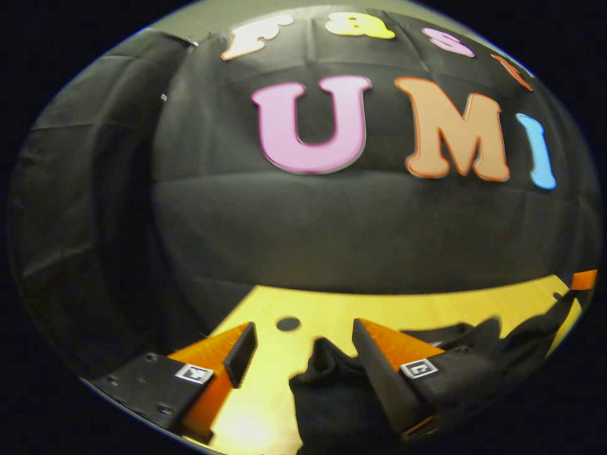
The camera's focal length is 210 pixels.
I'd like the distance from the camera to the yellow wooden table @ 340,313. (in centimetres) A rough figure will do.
42 cm
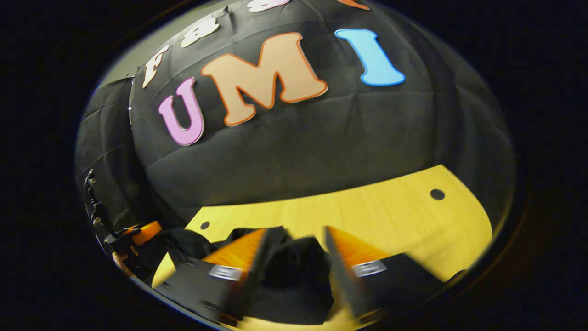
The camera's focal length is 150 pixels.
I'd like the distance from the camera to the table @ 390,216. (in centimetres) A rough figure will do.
34 cm
